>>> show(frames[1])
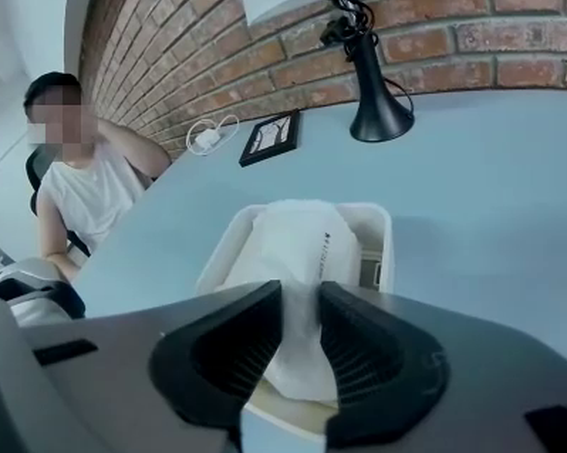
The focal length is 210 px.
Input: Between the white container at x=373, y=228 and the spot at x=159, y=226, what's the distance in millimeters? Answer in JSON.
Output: {"answer_mm": 401}
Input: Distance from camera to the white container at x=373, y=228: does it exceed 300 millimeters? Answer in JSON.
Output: {"answer": false}
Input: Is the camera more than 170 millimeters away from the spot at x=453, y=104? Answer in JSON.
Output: {"answer": true}
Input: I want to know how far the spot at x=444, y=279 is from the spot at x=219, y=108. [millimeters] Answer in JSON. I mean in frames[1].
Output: {"answer_mm": 672}
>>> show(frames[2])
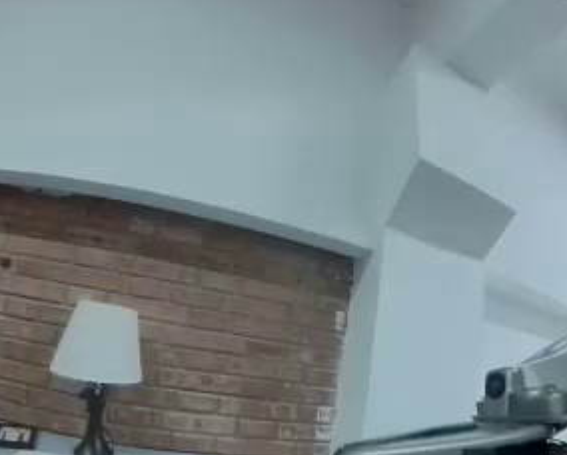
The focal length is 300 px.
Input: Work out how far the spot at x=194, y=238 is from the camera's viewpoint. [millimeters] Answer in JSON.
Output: {"answer_mm": 932}
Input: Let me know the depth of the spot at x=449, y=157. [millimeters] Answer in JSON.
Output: {"answer_mm": 824}
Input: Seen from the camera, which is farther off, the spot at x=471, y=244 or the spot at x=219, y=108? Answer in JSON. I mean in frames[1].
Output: {"answer": "spot at x=219, y=108"}
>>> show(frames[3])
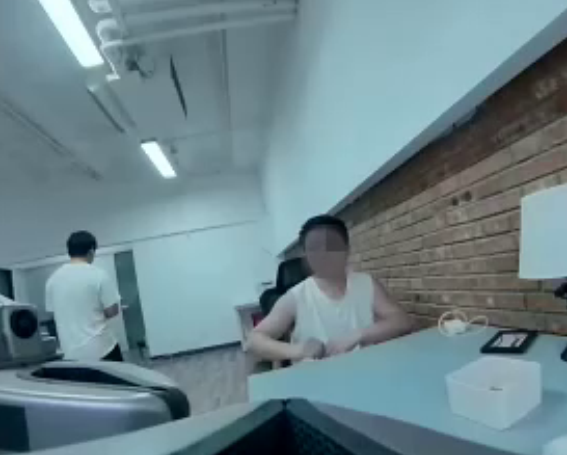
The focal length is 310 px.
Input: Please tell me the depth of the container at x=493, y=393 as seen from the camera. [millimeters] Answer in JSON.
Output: {"answer_mm": 387}
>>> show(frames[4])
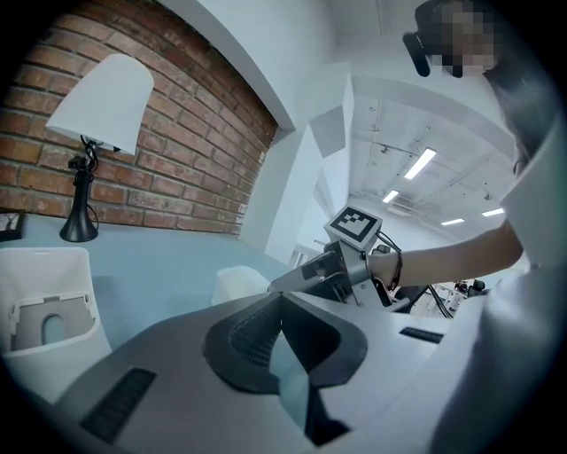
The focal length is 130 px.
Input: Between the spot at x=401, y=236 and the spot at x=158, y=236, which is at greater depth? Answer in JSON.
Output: {"answer": "spot at x=401, y=236"}
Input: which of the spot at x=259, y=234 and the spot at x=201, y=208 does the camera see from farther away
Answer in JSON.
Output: {"answer": "spot at x=259, y=234"}
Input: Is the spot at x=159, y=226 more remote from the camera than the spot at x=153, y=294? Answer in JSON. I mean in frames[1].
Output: {"answer": true}
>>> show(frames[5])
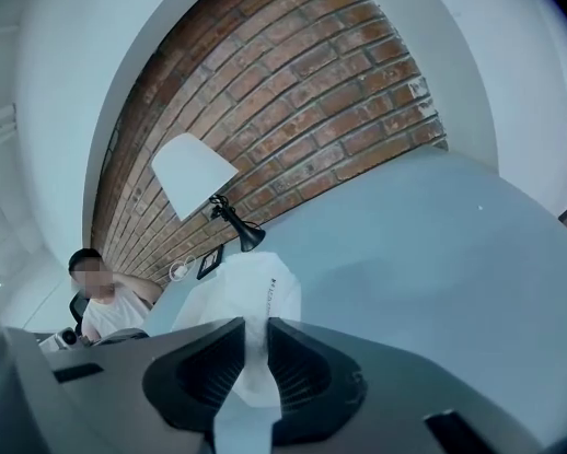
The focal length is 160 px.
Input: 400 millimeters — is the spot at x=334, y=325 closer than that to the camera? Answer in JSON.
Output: {"answer": true}
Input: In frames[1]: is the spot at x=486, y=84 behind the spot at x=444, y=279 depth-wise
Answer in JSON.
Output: {"answer": true}
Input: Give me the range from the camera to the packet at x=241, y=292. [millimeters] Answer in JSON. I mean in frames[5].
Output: {"answer_mm": 112}
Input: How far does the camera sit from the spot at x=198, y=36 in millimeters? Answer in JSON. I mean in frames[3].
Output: {"answer_mm": 2461}
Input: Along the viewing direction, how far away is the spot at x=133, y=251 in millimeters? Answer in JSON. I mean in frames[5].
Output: {"answer_mm": 870}
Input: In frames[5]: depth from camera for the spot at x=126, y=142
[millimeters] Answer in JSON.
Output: {"answer_mm": 464}
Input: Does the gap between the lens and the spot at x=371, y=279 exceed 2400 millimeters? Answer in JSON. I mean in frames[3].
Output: {"answer": false}
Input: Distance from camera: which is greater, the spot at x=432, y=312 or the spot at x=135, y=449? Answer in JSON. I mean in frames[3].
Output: {"answer": "spot at x=432, y=312"}
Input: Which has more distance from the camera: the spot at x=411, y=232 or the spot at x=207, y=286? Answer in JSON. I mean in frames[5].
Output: {"answer": "spot at x=207, y=286"}
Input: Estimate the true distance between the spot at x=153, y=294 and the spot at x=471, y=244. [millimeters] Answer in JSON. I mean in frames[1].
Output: {"answer_mm": 373}
